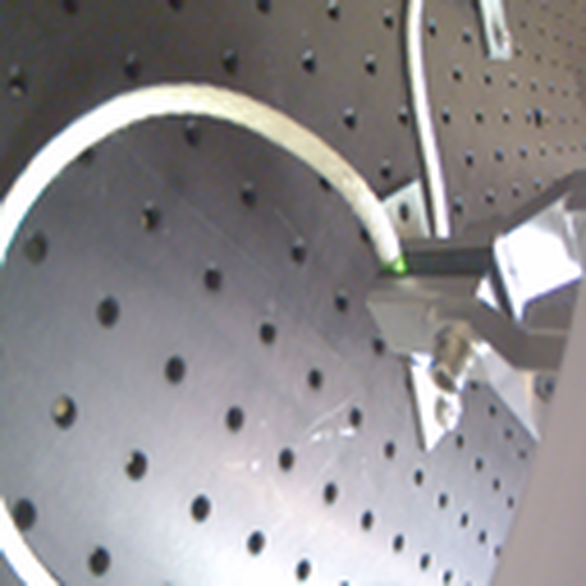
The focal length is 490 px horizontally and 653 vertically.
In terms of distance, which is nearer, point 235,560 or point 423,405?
point 235,560

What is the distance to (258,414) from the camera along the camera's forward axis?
6.29 inches

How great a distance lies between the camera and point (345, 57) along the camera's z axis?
0.615 feet

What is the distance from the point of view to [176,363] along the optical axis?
14.9cm

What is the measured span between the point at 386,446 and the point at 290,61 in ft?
0.409

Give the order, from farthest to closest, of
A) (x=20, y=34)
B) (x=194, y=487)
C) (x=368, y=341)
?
(x=368, y=341), (x=194, y=487), (x=20, y=34)

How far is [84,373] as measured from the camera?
12.6 cm

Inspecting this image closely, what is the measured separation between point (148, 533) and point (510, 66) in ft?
0.927

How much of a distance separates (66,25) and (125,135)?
30 millimetres

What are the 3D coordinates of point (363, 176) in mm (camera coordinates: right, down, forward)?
(30, -36, 192)

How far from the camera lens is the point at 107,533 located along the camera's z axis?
0.419 ft

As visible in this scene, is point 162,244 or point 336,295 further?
point 336,295

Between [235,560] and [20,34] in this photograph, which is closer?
[20,34]

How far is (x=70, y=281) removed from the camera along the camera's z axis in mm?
124

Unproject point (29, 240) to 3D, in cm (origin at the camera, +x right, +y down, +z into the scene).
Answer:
(-7.4, -1.2, 12.5)

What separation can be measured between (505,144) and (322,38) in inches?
5.74

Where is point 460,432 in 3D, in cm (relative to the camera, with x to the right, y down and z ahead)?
(8.5, 5.1, 23.1)

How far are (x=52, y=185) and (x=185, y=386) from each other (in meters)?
0.059

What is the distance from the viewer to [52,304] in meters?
0.121

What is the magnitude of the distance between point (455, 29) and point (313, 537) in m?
0.204

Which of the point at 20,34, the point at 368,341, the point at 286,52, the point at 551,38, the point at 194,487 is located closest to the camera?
the point at 20,34

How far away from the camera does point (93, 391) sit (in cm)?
12.7

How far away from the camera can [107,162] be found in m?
0.130
